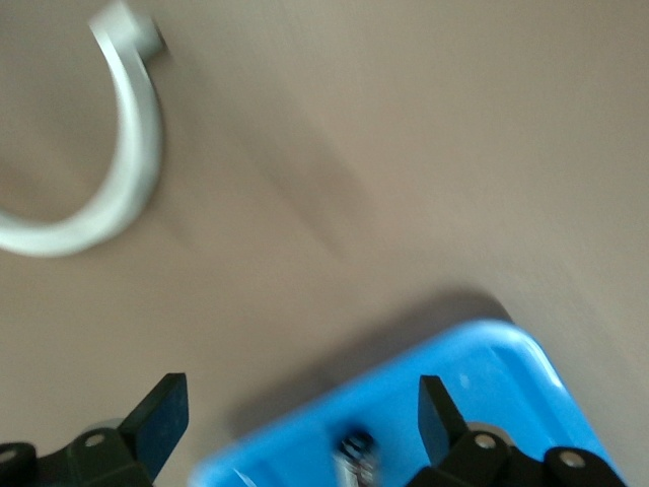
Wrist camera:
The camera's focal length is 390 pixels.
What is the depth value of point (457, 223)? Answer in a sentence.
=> It's 24.4 centimetres away.
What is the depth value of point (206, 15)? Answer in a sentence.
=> It's 22.8 centimetres away.
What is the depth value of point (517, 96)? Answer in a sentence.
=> It's 22.3 centimetres away.
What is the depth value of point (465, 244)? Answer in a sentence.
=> It's 24.7 centimetres away.
